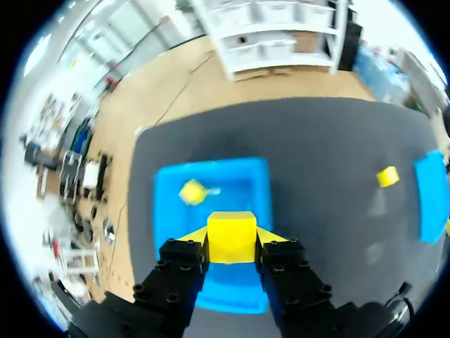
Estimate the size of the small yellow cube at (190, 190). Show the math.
True size ≈ 4.4 cm
Edge pixels: (184, 184), (201, 201)
Size in the image = √((201 − 184)² + (201 − 184)²) = 24 px
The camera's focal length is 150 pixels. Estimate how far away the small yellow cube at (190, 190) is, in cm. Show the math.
Depth = focal length × true size ÷ size in the image = 150 × 4.4 ÷ 24 = 27.5 cm
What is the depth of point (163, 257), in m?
0.07
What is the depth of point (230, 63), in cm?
107.9
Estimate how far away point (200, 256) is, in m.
0.07
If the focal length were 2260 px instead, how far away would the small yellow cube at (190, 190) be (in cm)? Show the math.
Depth = focal length × true size ÷ size in the image = 2260 × 4.4 ÷ 24 = 414.3 cm
